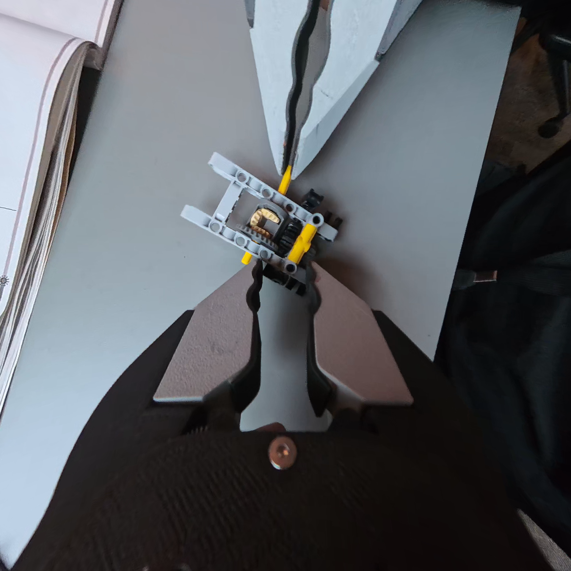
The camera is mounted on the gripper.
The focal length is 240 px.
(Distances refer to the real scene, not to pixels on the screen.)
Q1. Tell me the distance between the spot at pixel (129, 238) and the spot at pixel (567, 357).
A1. Approximately 27.4 cm.

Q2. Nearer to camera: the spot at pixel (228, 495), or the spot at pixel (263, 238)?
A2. The spot at pixel (228, 495) is closer.

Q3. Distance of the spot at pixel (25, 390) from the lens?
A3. Somewhere near 14.0 cm.

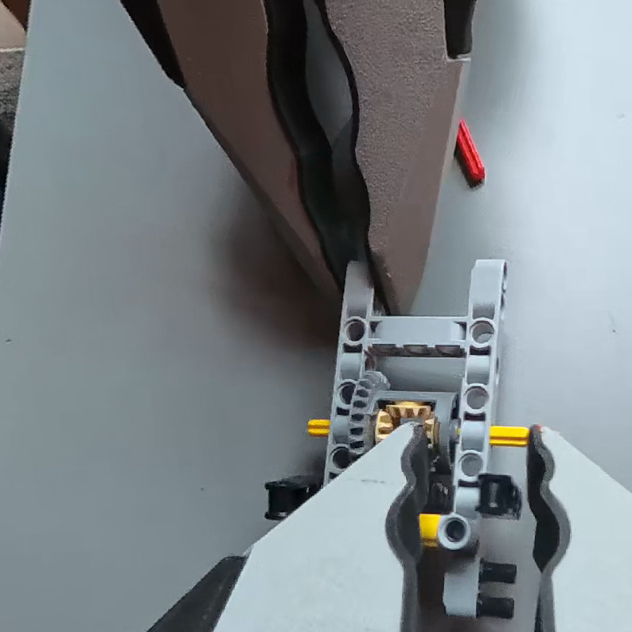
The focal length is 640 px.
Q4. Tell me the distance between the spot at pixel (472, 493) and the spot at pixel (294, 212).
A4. Approximately 7.8 cm.

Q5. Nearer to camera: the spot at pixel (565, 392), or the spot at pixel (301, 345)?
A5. The spot at pixel (565, 392) is closer.

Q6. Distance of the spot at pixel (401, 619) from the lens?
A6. Somewhere near 7.6 cm.

